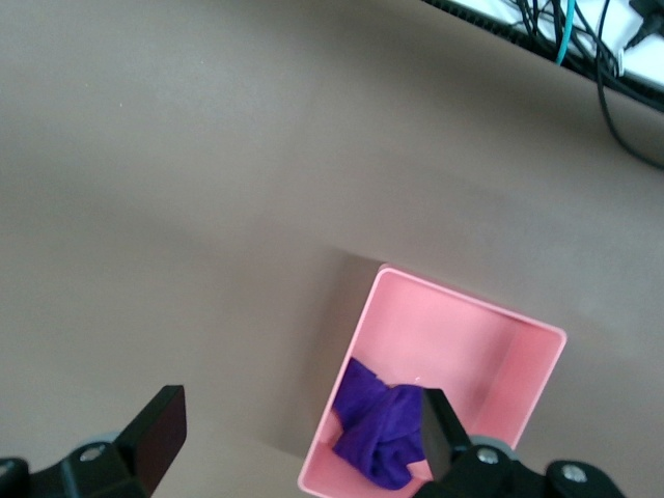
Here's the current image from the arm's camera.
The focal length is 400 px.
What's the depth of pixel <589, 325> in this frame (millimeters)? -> I'd estimate 576 mm.
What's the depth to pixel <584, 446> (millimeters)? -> The camera is 602 mm from pixel <584, 446>.
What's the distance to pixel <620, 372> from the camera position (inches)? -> The depth is 23 in.
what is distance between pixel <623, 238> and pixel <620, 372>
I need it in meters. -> ~0.20 m
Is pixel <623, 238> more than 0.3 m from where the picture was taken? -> yes
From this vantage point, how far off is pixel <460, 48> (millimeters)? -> Close to 536 mm.
